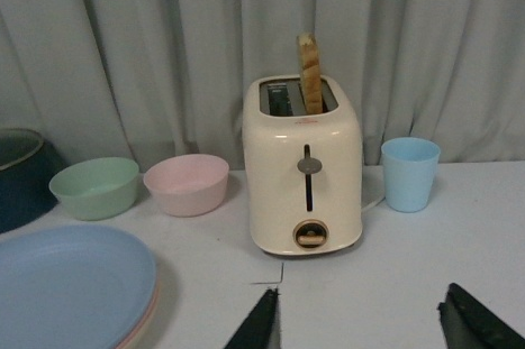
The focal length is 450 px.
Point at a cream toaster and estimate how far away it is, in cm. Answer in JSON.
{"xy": [302, 158], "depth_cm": 45.4}
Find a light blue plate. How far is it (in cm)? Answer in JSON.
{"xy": [43, 302], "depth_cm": 47.4}
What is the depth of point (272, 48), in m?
0.614
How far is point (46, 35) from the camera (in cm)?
59.1
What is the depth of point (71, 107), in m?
0.654
